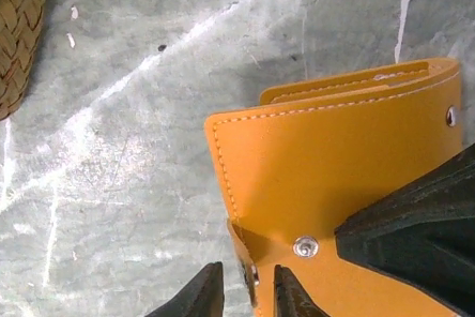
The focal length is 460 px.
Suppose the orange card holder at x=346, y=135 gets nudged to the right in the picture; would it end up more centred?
no
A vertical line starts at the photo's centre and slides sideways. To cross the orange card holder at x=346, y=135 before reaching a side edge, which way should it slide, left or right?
right
